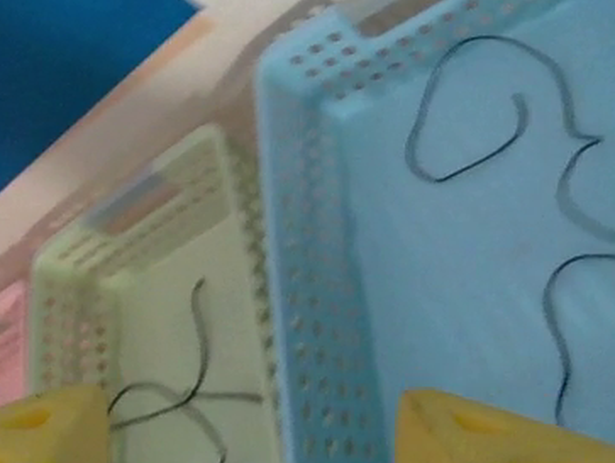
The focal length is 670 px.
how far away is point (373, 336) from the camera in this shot 40.1 centimetres
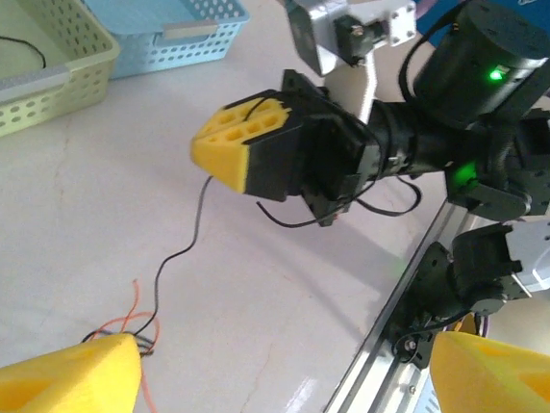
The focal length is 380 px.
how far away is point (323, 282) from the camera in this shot 46.4 centimetres
